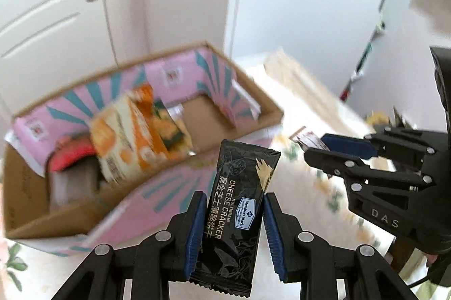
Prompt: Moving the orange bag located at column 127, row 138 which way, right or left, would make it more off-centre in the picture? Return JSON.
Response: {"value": "left"}

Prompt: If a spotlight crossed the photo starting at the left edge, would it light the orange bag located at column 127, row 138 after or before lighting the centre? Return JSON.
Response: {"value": "before"}

